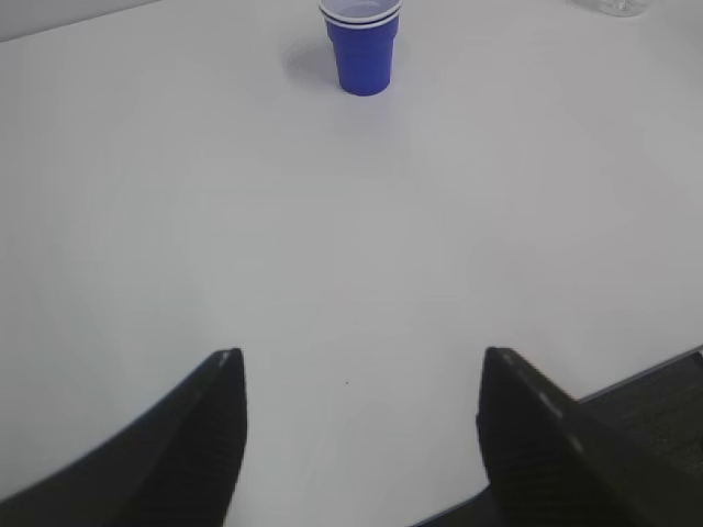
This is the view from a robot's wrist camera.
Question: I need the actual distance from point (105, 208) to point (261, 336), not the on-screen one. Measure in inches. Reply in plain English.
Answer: As the crow flies, point (105, 208) to point (261, 336) is 7.4 in.

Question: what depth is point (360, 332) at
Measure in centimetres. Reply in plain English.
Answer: In camera coordinates, point (360, 332) has a depth of 38.0 cm.

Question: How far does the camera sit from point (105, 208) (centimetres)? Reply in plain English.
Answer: Point (105, 208) sits 45.7 cm from the camera.

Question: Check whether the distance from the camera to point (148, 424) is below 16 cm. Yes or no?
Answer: yes

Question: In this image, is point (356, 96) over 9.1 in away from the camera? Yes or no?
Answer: yes

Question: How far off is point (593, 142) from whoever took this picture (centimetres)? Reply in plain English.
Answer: The camera sees point (593, 142) at a depth of 46.6 cm.

